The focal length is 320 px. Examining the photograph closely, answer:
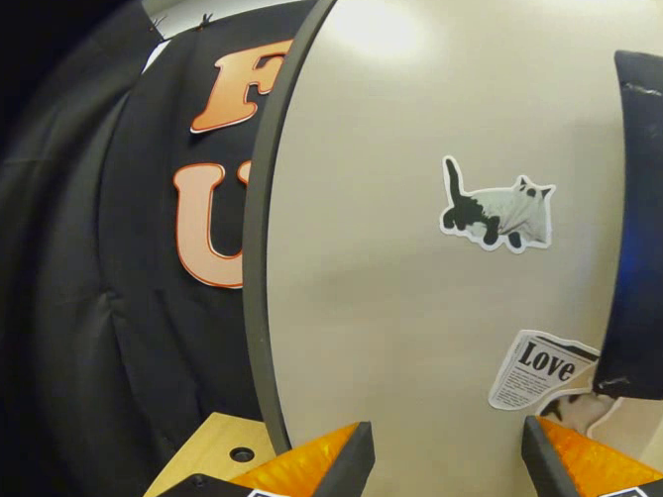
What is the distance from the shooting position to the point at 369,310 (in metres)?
0.187

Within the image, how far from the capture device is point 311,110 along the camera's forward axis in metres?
0.203

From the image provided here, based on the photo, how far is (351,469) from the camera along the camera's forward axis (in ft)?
0.329

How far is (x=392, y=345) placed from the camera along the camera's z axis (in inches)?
7.16

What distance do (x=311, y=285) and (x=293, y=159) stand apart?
9.4 cm

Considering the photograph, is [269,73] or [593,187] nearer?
[593,187]

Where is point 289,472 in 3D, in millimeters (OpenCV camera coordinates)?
(-25, 90, 90)

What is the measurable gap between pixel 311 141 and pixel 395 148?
0.059m

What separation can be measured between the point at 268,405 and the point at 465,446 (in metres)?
0.161

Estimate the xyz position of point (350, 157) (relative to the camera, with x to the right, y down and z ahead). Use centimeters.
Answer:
(0.8, -6.3, 19.0)

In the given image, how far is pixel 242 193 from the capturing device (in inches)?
27.00

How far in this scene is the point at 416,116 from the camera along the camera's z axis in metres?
0.172

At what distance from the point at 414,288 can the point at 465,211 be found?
0.189 ft

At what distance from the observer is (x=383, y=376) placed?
0.187m

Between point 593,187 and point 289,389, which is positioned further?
point 289,389

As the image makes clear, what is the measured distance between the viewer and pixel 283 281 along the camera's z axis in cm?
21.3

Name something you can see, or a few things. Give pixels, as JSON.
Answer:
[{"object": "matt black handle", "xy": [656, 229]}]

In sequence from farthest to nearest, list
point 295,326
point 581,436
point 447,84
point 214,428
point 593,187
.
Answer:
point 214,428 → point 295,326 → point 447,84 → point 593,187 → point 581,436
